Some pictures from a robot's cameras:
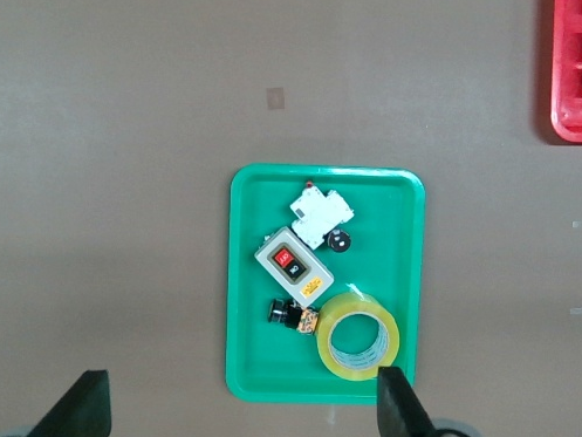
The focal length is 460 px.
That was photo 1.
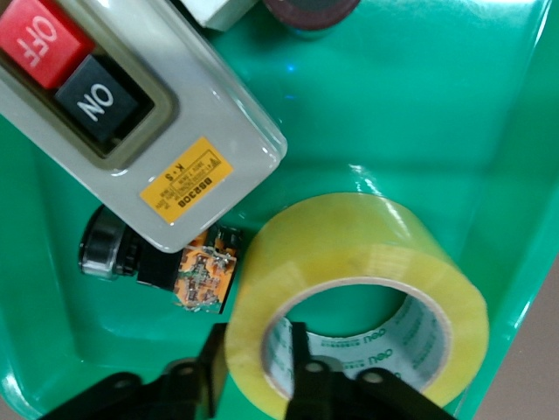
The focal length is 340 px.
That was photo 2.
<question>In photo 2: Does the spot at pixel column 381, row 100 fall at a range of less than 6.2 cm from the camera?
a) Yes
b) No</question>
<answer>b)</answer>
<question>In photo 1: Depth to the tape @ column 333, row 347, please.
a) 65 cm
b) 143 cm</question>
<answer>a)</answer>
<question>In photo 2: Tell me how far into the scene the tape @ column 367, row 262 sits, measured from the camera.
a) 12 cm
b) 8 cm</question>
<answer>a)</answer>
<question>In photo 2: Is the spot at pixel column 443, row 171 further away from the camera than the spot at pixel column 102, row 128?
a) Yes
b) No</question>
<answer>a)</answer>
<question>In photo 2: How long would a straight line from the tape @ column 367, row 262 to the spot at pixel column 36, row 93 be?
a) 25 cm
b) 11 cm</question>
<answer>b)</answer>
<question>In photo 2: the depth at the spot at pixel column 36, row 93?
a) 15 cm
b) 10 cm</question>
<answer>b)</answer>
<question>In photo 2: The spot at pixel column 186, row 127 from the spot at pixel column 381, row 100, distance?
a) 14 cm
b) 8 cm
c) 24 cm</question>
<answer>b)</answer>
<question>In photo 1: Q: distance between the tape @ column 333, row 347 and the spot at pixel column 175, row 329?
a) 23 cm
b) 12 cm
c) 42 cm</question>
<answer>a)</answer>
